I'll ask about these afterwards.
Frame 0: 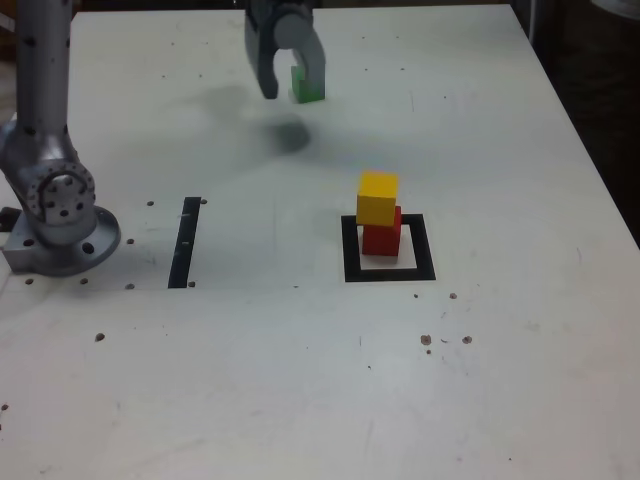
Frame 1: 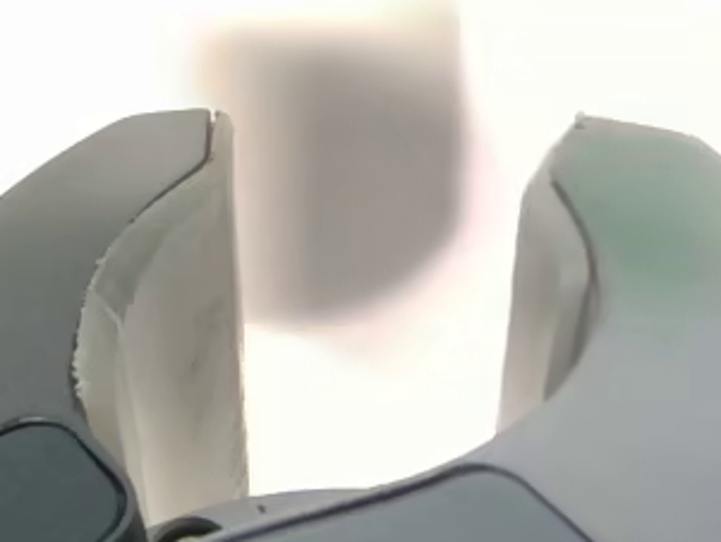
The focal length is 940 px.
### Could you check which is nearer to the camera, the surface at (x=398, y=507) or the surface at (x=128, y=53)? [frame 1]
surface at (x=398, y=507)

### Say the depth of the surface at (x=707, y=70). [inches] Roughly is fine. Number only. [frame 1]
8

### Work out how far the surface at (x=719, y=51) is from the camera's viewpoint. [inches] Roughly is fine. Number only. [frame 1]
8

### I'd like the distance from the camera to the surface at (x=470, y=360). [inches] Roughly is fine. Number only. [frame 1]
10

